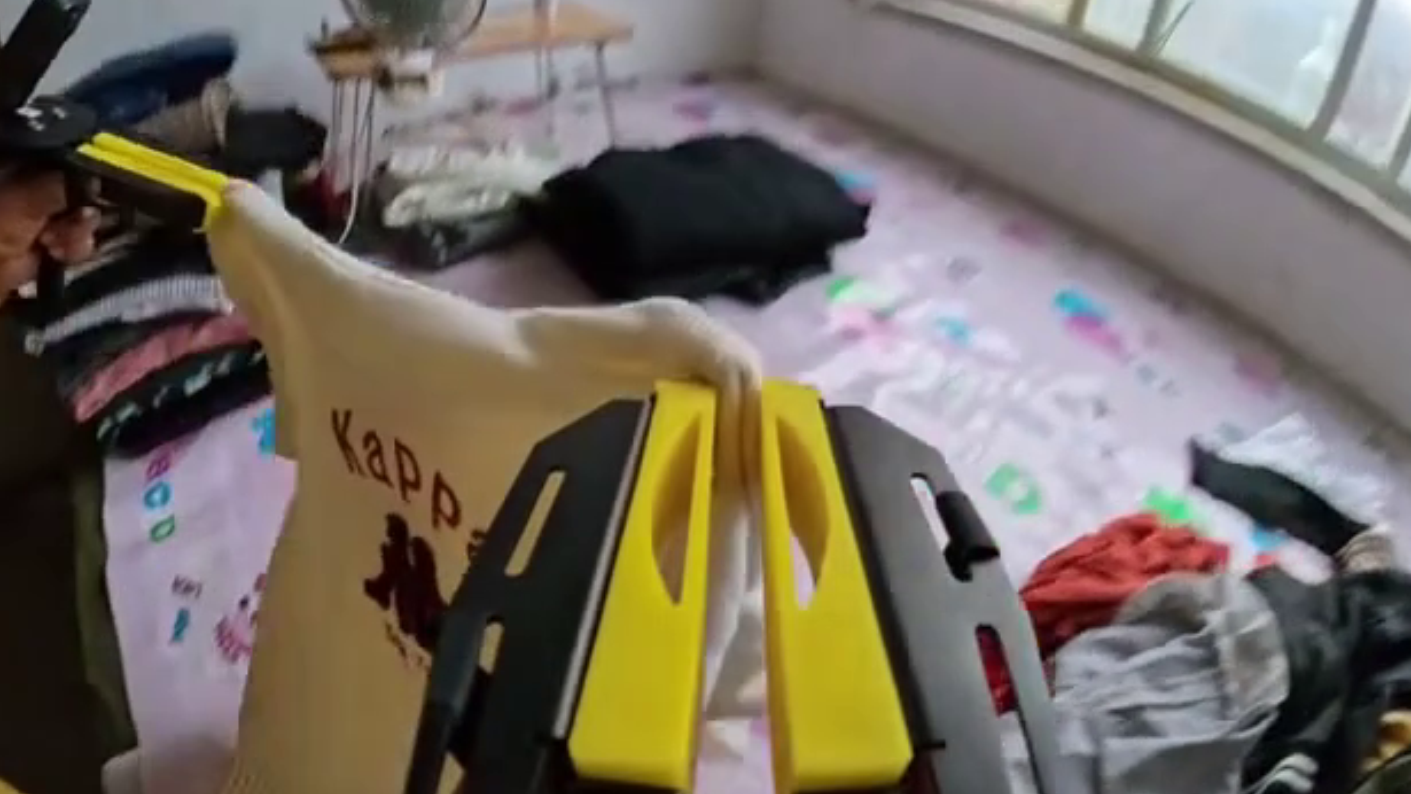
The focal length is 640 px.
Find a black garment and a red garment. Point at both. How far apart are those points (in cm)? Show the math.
Black garment: pixel (751, 219), depth ≈ 114.7 cm
Red garment: pixel (1081, 586), depth ≈ 64.5 cm
Difference across the image ≈ 63.2 cm
Depth difference = 114.7 - 64.5 = 50.2 cm
Distance = √(difference across the image² + depth difference²) = √(63.2² + 50.2²) = 80.7 cm
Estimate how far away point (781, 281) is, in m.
1.212
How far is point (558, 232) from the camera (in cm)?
117.2
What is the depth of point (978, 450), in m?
0.946
